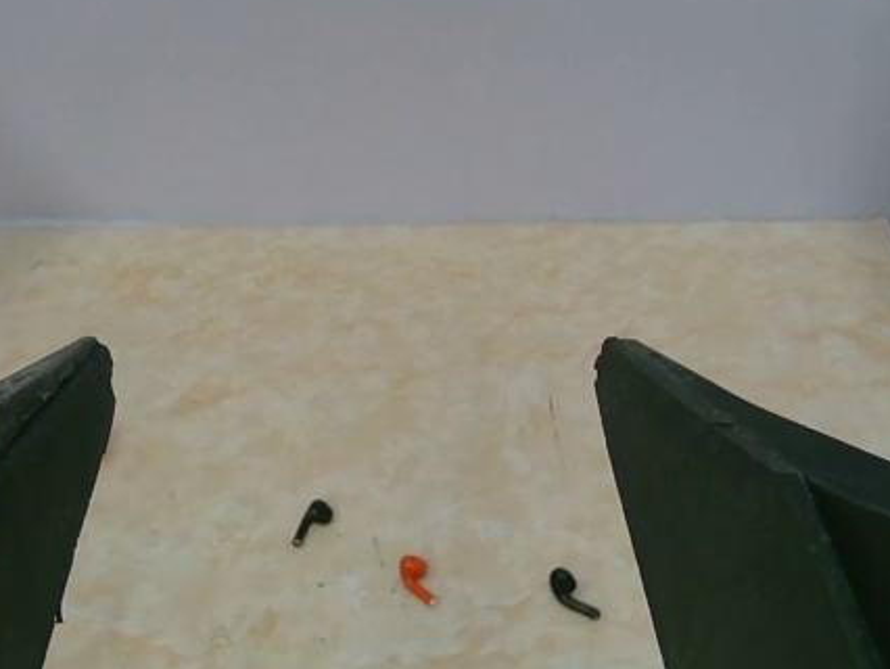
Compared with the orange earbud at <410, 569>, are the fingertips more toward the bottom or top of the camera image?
The fingertips are nearer the top of the camera image than the orange earbud at <410, 569>.

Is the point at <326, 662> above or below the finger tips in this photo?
The point at <326, 662> appears below the finger tips in the photo.

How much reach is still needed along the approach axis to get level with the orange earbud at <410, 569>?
Something like 8 cm.

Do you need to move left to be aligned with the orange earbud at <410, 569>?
No

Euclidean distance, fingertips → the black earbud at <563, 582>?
The gap is 35 cm.

